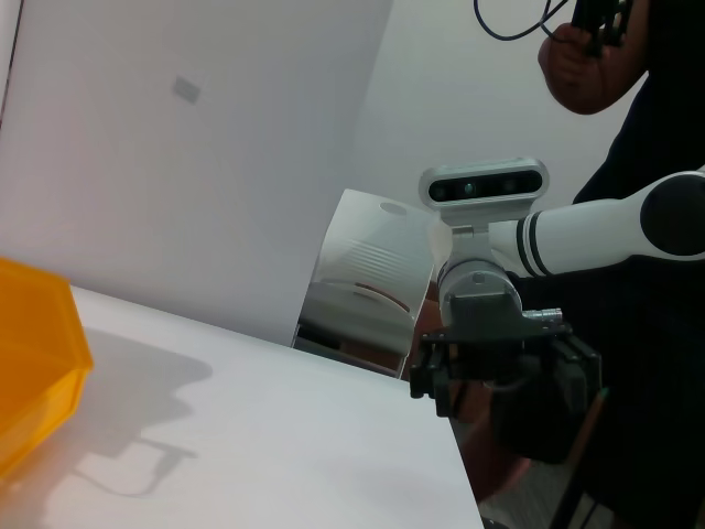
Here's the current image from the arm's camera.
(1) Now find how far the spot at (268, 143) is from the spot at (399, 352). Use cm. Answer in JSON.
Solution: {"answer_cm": 146.5}
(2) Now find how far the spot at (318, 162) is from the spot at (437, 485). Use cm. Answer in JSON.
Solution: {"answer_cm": 39.1}
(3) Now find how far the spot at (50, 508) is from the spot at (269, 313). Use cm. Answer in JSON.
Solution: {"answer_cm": 43.2}
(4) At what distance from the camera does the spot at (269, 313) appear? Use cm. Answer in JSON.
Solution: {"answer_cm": 84.9}
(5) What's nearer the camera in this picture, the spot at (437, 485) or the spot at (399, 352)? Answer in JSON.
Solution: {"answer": "spot at (437, 485)"}
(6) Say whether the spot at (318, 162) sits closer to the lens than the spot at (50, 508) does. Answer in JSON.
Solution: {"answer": false}
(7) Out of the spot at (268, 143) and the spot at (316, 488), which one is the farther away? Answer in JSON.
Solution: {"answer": "spot at (268, 143)"}
